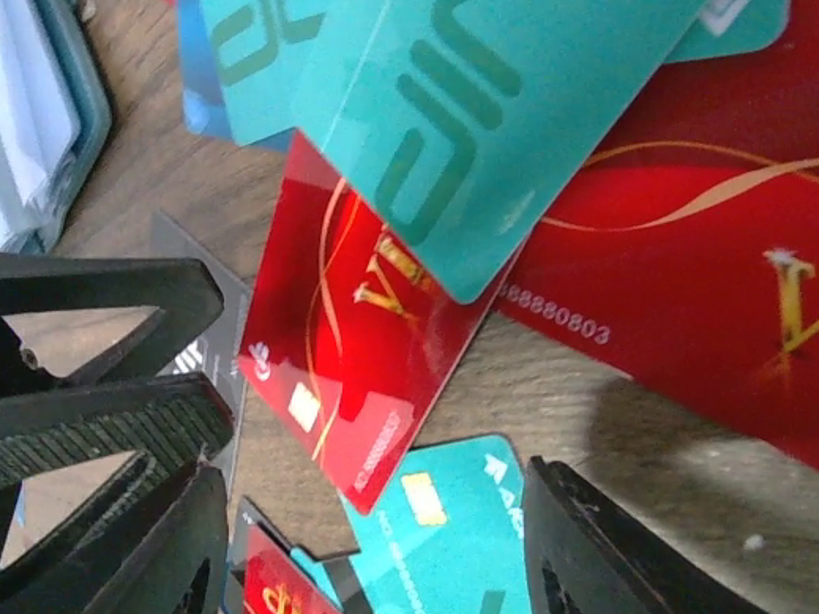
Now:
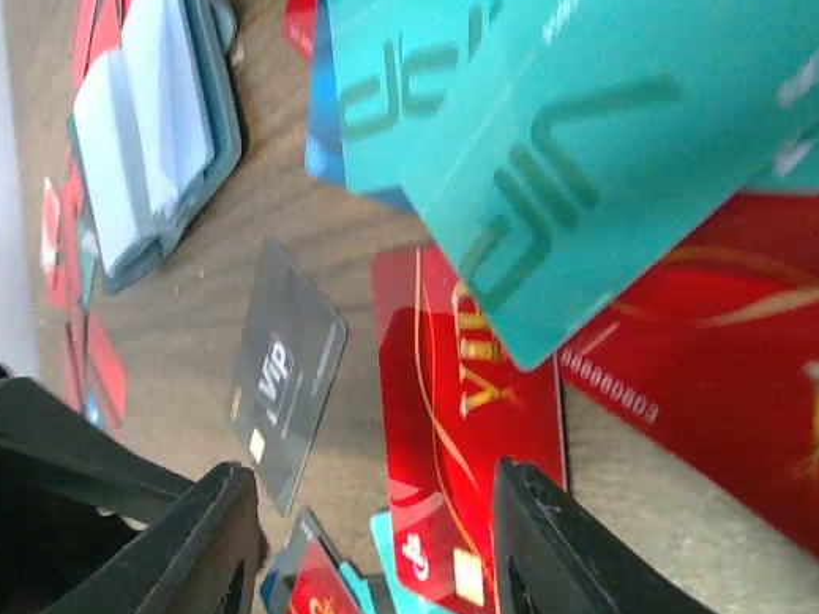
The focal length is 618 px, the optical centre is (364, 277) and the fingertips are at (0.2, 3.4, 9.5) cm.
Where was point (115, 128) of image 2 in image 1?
out of view
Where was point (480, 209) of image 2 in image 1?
[388, 126]
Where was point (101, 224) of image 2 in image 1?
out of view
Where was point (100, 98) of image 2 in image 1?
out of view
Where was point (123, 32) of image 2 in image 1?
out of view
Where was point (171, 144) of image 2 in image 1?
[29, 120]
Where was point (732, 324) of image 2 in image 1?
[679, 220]
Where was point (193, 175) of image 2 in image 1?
[61, 153]
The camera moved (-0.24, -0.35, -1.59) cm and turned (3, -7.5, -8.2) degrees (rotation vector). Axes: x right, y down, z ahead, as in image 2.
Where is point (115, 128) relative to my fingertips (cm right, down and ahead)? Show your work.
In image 1: out of view, so can't triangulate
Estimated depth ≈ 28.2 cm
Right of the camera = (x - centre x) * depth / focal length = (115 - 364) * 28.2 / 618 = -11.4 cm
Down from the camera = (y - centre y) * depth / focal length = (128 - 277) * 28.2 / 618 = -6.8 cm
From the fingertips = (right, down, depth) - fingertips = (-11.4, -6.8, 28.2) - (0.2, 3.4, 9.5) = (-11.6, -10.2, 18.7) cm
Would closing now pinch that exact spot? no
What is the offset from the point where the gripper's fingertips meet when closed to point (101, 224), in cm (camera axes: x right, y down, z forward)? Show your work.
In image 1: out of view, so can't triangulate
Estimated depth ≈ 30.7 cm
Right of the camera = (x - centre x) * depth / focal length = (101 - 364) * 30.7 / 618 = -13.1 cm
Down from the camera = (y - centre y) * depth / focal length = (224 - 277) * 30.7 / 618 = -2.6 cm
From the fingertips = (right, down, depth) - fingertips = (-13.1, -2.6, 30.7) - (0.2, 3.4, 9.5) = (-13.3, -6.0, 21.2) cm
Would closing now pinch that exact spot? no
